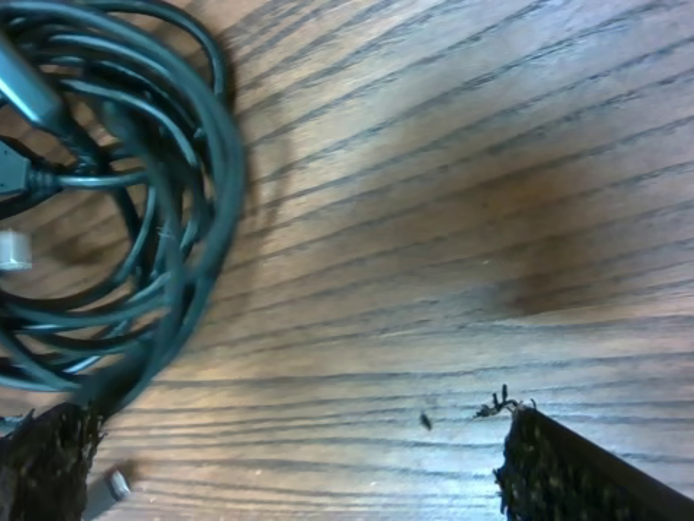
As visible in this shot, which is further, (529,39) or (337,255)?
(337,255)

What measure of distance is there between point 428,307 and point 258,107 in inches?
2.88

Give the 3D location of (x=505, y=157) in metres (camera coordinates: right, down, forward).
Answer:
(0.038, -0.025, 0.117)

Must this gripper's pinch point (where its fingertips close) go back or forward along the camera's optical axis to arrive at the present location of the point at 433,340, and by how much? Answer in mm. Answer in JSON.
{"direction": "forward", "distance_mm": 38}

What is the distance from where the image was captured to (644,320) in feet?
0.39

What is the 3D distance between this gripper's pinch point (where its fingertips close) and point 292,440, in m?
0.07

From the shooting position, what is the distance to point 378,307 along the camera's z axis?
0.442 ft

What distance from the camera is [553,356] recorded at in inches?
4.92

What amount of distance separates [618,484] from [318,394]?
3.62 inches

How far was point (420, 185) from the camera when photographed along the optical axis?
124mm

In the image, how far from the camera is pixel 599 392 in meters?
0.12

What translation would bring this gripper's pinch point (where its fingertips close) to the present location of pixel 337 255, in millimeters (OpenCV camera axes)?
(6, -36, 40)

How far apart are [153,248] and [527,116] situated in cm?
10.8

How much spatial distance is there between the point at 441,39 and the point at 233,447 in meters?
0.14

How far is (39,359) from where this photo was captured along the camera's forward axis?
126mm

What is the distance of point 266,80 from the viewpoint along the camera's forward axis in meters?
0.13

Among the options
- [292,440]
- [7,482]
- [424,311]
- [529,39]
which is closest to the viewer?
[7,482]

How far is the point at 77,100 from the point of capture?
14.0 centimetres

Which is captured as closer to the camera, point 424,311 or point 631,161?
point 631,161

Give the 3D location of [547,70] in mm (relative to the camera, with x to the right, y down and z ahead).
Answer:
(45, -43, 110)

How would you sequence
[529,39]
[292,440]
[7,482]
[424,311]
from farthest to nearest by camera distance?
[292,440] > [424,311] > [529,39] > [7,482]

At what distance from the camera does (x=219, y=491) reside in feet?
0.55

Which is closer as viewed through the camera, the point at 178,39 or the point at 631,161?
the point at 631,161

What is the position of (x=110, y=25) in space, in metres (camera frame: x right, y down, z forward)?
(-0.061, -0.061, 0.115)

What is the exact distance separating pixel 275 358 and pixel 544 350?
0.08 m

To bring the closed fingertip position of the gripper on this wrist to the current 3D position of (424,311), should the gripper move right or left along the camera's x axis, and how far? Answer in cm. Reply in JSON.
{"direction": "right", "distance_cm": 3.0}

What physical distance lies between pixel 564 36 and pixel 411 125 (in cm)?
3.8
